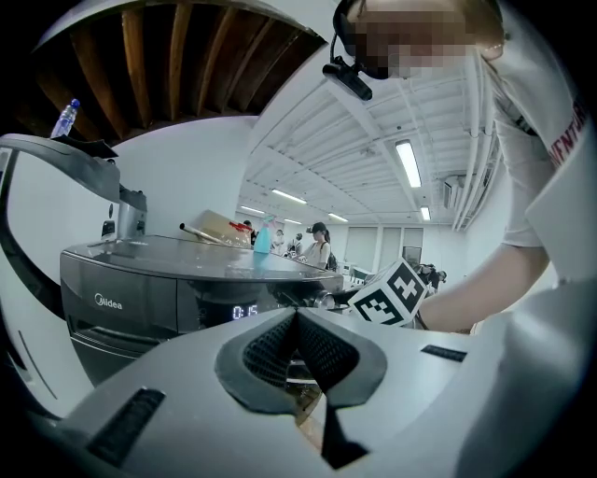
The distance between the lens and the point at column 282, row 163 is 2.677 m.
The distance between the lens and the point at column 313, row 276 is 0.313 m.
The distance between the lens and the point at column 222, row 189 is 1.507 m.
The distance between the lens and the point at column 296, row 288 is 0.264 m.
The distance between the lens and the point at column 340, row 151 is 2.126 m.
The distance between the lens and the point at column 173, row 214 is 1.147 m.
